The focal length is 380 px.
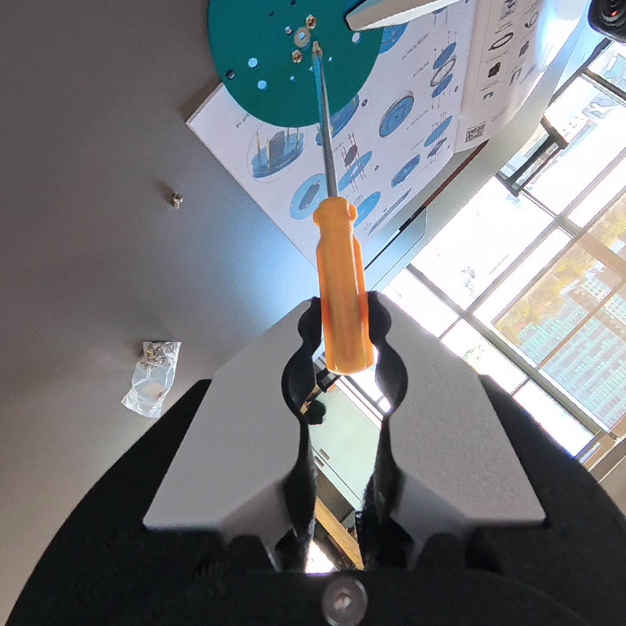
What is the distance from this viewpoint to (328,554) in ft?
9.70

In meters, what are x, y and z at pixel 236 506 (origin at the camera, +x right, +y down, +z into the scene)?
(-0.012, 0.033, 0.065)

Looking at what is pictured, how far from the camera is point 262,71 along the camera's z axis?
18.4 centimetres

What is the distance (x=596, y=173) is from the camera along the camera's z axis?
3.36 meters

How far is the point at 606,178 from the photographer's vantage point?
3319mm

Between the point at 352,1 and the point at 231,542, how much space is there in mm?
208

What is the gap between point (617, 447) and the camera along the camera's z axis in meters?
2.66

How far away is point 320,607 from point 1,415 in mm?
262

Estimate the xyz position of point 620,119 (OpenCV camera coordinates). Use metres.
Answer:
(2.859, -1.775, 3.385)

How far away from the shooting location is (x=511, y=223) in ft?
11.47

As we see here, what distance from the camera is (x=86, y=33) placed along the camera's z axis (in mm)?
142

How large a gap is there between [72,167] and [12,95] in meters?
0.03

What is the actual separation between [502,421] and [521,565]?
0.03 meters

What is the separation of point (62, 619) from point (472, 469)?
0.07 meters

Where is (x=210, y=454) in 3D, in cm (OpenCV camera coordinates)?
(-1.9, 2.8, 7.6)

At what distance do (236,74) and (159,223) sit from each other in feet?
0.28

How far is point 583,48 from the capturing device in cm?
215.0

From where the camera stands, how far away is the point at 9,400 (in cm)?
23.5
